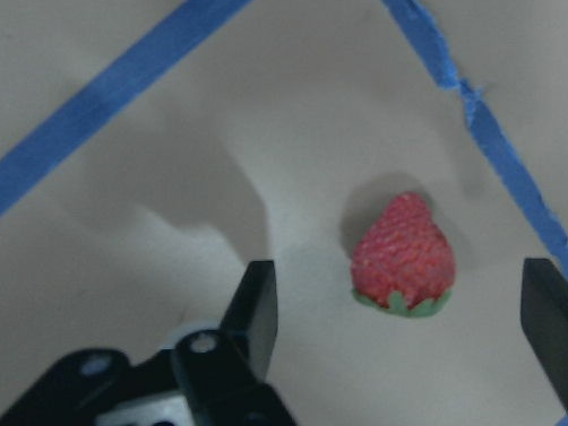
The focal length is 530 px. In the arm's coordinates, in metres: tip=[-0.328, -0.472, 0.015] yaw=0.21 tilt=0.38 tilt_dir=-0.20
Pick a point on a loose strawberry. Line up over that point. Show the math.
Loose strawberry: pixel (403, 252)
Spot straight below the gripper: (399, 281)
Error right in the image ≈ -0.001 m
Error up in the image ≈ 0.014 m
Image right, in the arm's axes = (cos(yaw), sin(yaw)) = (cos(0.21), sin(0.21)) = (0.978, 0.208)
Image up, in the arm's axes = (-sin(yaw), cos(yaw)) = (-0.208, 0.978)
Move = error right · image right + error up · image up = -0.001 · (0.978, 0.208) + 0.014 · (-0.208, 0.978) = (-0.004, 0.013) m
Goal = tip + move = (-0.328, -0.472) + (-0.004, 0.013) = (-0.332, -0.459) m
Length of the move = √((-0.004)² + 0.013²) = 0.014 m
Lined up to begin with (within 0.02 m)? 0.014 < 0.02, so yes
